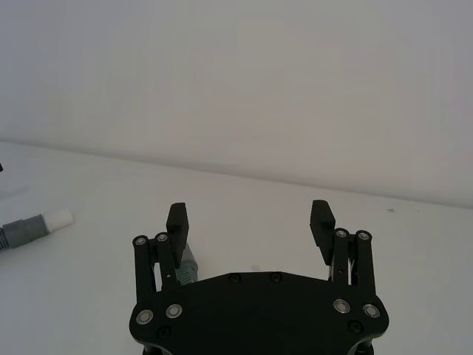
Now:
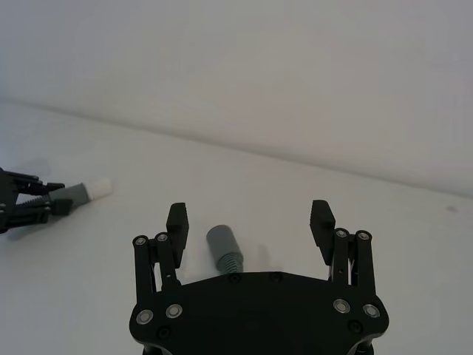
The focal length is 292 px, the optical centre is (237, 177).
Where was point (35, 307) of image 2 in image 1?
out of view
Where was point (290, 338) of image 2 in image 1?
on the gripper
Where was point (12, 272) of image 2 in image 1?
out of view
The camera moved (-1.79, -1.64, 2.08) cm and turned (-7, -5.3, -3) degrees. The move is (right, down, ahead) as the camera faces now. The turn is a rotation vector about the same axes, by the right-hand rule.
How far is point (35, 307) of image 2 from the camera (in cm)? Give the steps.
Match in image 1: out of view, so can't triangulate
Depth: about 24.4 cm
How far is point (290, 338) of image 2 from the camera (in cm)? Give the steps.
Match in image 1: it moves with the camera, so can't triangulate
Depth: about 9.2 cm
